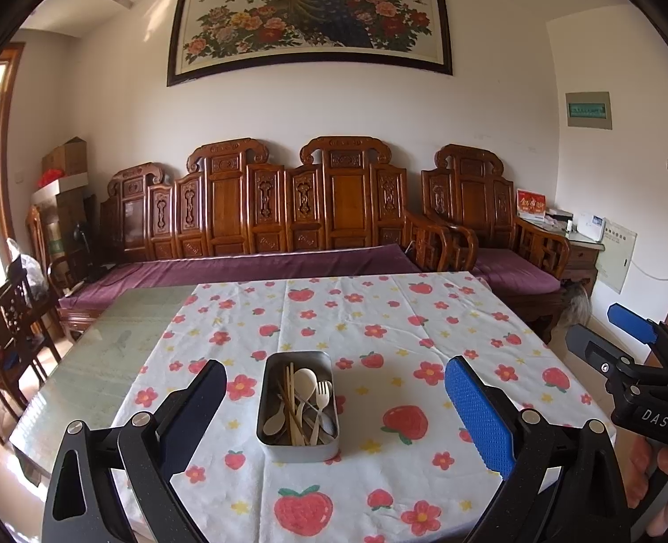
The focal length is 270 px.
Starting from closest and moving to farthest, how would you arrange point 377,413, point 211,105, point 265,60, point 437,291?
point 377,413 → point 437,291 → point 265,60 → point 211,105

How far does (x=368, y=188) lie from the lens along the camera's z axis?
4.914ft

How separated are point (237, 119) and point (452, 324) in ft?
5.060

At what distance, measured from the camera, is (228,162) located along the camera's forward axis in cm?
142.3

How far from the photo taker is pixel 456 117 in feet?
4.652

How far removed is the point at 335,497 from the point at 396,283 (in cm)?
69.6

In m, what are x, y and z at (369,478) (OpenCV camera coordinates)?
(0.051, 0.298, 0.310)

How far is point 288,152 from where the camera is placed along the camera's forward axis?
1.475 m

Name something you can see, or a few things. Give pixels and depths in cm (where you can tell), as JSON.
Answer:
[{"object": "grey metal tin", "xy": [298, 408], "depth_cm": 41.4}, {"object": "strawberry-print tablecloth", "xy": [381, 320], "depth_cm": 69.5}, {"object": "glass-topped table", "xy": [97, 355]}]

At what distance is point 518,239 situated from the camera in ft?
4.957

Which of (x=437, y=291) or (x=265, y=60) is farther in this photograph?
(x=265, y=60)

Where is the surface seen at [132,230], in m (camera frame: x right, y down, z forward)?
(-1.357, -0.297, 1.460)

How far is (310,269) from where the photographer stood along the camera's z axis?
1278 millimetres

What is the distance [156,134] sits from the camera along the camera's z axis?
1.335 m

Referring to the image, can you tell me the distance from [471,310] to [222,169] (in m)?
1.462

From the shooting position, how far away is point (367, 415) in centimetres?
42.2

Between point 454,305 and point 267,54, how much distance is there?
1.651 m

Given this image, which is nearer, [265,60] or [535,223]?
[265,60]
